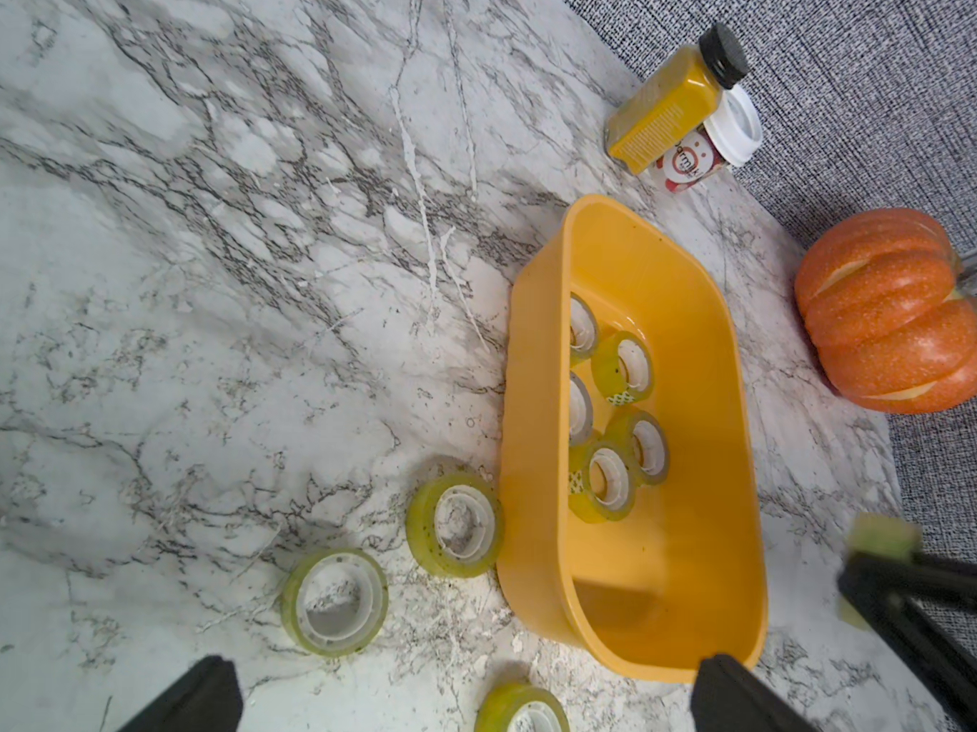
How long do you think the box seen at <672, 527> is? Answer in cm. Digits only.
24
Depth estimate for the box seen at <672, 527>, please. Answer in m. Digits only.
0.32
